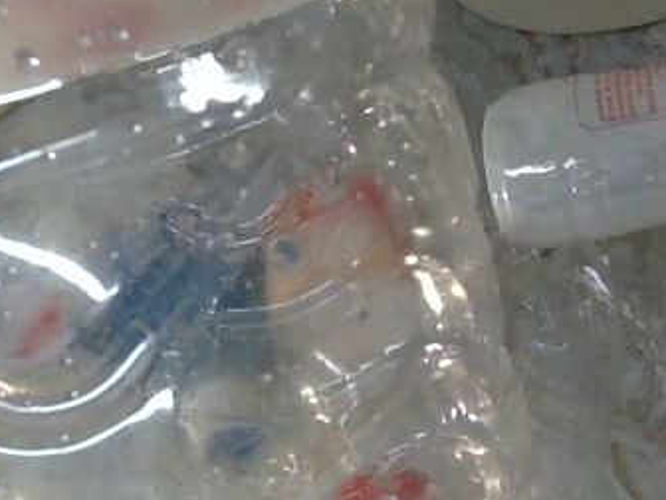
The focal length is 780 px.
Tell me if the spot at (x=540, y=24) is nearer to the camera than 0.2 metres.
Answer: no
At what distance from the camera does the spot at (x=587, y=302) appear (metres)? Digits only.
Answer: 0.278
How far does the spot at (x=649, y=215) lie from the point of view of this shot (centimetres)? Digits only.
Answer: 24.2
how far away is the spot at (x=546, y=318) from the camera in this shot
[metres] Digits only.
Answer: 0.284
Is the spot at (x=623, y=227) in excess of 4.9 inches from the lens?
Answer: yes
